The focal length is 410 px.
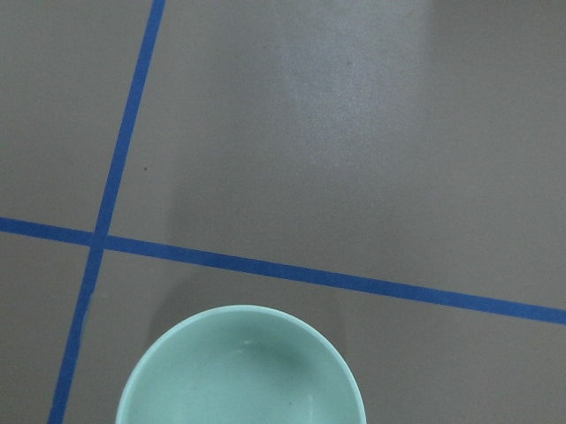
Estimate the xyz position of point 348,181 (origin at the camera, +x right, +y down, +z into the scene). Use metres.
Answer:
(0.048, -0.021, 0.297)

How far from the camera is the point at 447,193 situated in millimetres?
297

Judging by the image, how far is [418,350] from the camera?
27.9 cm

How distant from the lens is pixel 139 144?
0.299 meters

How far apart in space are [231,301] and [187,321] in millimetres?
58

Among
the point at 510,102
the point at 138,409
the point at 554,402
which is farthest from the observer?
the point at 510,102

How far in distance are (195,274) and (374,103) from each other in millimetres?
182

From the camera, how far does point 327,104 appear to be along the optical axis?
0.306 m

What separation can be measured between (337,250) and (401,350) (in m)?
0.080

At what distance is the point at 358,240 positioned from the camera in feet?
0.952

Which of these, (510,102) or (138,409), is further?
(510,102)

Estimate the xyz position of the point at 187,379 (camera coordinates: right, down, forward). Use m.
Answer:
(-0.061, 0.108, 0.260)

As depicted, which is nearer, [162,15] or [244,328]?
[244,328]

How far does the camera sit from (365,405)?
0.273m

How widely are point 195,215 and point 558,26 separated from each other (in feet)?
1.042

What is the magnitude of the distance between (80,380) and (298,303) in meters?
0.155

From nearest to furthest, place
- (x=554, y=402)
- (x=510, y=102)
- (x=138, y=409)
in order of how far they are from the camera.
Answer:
(x=138, y=409) → (x=554, y=402) → (x=510, y=102)

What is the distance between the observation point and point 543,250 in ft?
0.955

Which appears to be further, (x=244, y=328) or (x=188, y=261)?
(x=188, y=261)

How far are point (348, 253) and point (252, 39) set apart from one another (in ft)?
0.586

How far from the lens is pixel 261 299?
283 millimetres

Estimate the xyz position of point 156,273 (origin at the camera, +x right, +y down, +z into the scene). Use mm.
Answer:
(-88, 44, 284)

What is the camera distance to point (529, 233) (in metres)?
0.293
